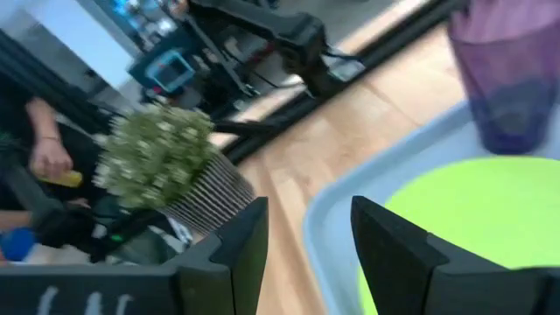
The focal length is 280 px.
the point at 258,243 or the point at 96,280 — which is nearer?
the point at 96,280

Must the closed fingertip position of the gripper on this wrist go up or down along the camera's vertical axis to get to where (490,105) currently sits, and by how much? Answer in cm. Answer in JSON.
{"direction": "up", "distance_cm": 7.0}

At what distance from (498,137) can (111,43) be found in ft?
12.771

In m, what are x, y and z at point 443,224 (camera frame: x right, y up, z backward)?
(0.167, -0.067, -0.291)

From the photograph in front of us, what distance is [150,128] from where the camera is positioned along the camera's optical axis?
1.232 feet

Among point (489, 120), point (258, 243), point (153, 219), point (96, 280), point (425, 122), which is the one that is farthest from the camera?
point (153, 219)

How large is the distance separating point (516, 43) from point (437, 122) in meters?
0.154

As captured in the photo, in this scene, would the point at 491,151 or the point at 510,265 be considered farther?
the point at 491,151

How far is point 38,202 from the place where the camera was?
586mm

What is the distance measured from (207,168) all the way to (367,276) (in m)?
0.349

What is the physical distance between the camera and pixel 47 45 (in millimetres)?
3131

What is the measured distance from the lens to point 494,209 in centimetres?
27.5

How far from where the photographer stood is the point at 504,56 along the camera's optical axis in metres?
0.220

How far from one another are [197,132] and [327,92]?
26.6 cm

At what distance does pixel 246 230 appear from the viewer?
7.6cm

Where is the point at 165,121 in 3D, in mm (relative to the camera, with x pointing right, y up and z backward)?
(-156, 51, -383)

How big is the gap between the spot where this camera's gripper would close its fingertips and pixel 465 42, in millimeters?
215

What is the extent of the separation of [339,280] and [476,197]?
16.9 cm

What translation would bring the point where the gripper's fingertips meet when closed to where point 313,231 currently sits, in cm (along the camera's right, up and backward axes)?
(3.2, -7.5, -25.8)

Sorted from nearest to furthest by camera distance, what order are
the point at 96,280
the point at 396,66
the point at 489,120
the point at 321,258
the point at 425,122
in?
the point at 96,280 → the point at 489,120 → the point at 321,258 → the point at 425,122 → the point at 396,66

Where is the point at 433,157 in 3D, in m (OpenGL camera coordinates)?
(0.191, 0.001, -0.353)

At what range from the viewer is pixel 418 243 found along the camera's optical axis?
67mm

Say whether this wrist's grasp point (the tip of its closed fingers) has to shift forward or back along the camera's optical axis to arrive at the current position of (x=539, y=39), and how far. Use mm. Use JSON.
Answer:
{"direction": "forward", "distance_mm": 98}

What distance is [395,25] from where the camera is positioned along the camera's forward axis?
0.547 m

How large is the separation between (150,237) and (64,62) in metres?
3.675

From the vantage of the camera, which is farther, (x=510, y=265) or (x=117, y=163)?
(x=117, y=163)

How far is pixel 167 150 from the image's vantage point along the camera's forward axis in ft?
1.232
